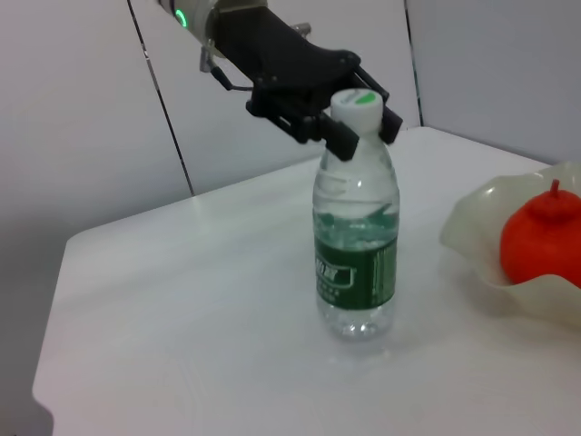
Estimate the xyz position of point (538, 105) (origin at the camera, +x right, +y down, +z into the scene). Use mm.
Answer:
(293, -137, 671)

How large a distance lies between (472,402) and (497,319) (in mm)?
95

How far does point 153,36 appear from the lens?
79.9cm

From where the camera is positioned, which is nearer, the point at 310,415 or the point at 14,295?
the point at 310,415

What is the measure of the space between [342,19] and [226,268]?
46.3cm

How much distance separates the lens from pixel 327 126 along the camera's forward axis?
1.159 feet

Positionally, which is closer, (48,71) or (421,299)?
(421,299)

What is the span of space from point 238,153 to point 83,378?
19.16 inches

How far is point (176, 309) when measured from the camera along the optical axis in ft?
1.851

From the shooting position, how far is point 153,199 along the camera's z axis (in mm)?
883

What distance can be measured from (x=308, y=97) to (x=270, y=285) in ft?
0.806

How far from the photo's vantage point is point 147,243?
0.746 meters

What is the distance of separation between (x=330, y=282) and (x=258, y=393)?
100 mm

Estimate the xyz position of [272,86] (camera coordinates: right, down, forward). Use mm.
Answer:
(-16, -88, 365)

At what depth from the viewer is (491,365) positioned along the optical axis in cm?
38.5

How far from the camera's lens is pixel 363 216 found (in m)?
0.385

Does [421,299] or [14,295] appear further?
[14,295]

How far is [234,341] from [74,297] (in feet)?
0.842

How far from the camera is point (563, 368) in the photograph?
0.368 m

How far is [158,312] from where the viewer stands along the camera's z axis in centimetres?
56.5

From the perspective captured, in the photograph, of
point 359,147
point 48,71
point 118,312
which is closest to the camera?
point 359,147

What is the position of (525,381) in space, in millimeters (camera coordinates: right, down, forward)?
(150, 107, 364)

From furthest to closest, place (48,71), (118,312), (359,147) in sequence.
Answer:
1. (48,71)
2. (118,312)
3. (359,147)
